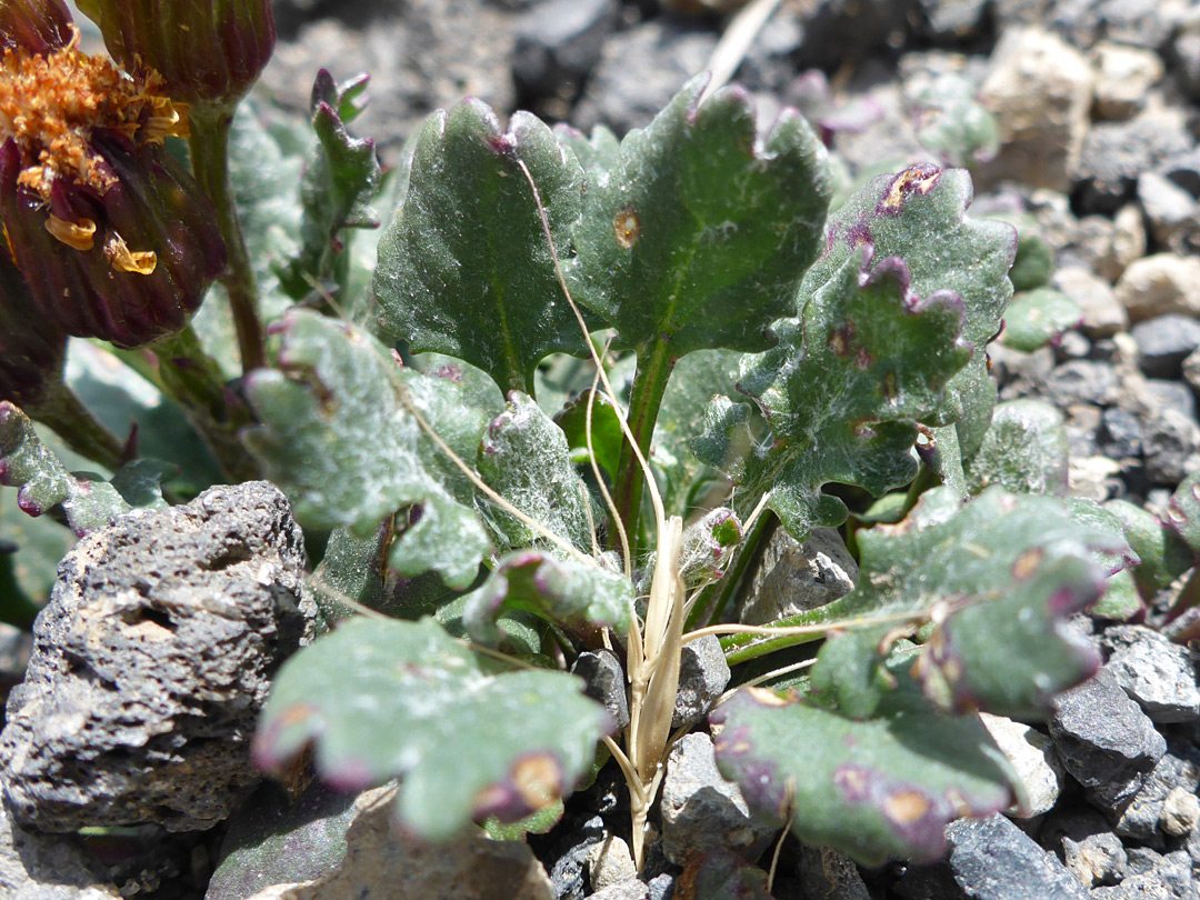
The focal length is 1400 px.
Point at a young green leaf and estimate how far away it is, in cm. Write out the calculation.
Location: (430, 723)
Edge pixels: (271, 695), (593, 755)
Apparent span = √((593 - 271)² + (755 - 695)²) = 328 px
Physical span ≈ 2.0 cm
Depth = focal length · physical span / apparent span = 1400 · 2.0 / 328 = 8.5 cm
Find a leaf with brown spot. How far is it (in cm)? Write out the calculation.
Location: (863, 768)
Edge pixels: (717, 749), (1011, 788)
Apparent span = √((1011 - 717)² + (788 - 749)²) = 297 px
Physical span ≈ 1.9 cm
Depth = focal length · physical span / apparent span = 1400 · 1.9 / 297 = 9.0 cm
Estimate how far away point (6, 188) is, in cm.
10.6
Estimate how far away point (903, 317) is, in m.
0.10
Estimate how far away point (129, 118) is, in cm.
11.0
